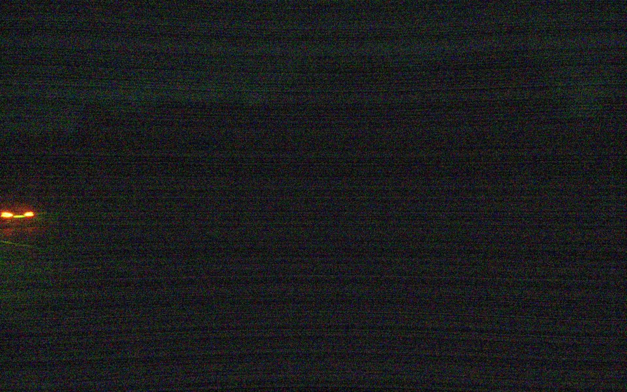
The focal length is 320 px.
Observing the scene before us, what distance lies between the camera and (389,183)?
1706 cm

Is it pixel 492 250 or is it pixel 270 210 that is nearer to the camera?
pixel 492 250

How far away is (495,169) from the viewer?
18.3 meters

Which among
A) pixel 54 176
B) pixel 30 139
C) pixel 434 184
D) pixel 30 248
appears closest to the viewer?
pixel 30 248

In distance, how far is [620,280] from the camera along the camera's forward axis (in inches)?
254

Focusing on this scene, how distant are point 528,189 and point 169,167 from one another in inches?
1178

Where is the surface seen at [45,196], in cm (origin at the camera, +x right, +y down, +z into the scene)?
(-3841, -82, 4582)

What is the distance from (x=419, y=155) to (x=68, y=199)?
143ft

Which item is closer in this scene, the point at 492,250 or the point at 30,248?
the point at 492,250

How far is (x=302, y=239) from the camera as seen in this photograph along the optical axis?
14.0 metres

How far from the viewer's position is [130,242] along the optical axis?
12817mm

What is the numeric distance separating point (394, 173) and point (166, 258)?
12303 mm

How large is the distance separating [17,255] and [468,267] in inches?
505

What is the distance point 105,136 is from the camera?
40.0 meters

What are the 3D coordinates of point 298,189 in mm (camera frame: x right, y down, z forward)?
(-1031, -786, 21342)

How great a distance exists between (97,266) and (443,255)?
9296 mm

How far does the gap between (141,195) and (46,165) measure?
38.8 m

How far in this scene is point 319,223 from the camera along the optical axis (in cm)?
1507

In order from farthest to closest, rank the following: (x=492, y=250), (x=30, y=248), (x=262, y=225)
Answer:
(x=262, y=225), (x=30, y=248), (x=492, y=250)

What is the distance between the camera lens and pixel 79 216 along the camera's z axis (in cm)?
2821

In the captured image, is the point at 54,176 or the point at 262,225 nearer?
the point at 262,225

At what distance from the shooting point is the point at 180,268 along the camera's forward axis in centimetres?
773

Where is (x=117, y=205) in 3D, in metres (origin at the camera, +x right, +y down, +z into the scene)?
(-18.68, 0.32, 30.53)
